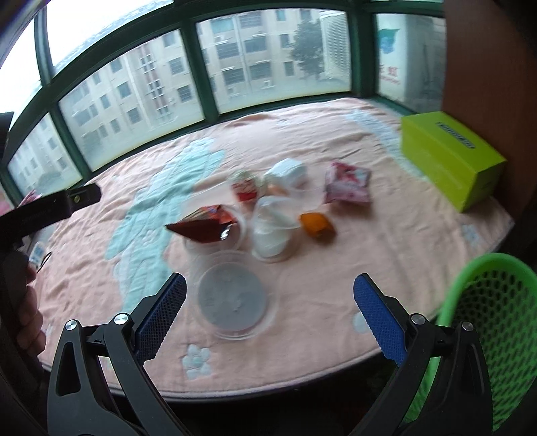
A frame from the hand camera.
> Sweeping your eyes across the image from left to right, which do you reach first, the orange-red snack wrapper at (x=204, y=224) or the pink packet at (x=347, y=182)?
the orange-red snack wrapper
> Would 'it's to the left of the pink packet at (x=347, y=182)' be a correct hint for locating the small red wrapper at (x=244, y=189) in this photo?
yes
